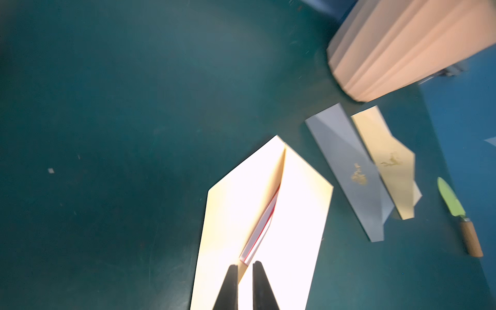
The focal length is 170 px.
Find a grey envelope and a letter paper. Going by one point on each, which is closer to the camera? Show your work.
Grey envelope: at (348, 171), depth ≈ 28.5 cm
Letter paper: at (262, 231), depth ≈ 20.1 cm
Depths: 20.1 < 28.5
Closer to the camera: letter paper
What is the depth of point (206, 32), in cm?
23.1
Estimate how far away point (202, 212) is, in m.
0.18
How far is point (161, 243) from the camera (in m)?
0.16
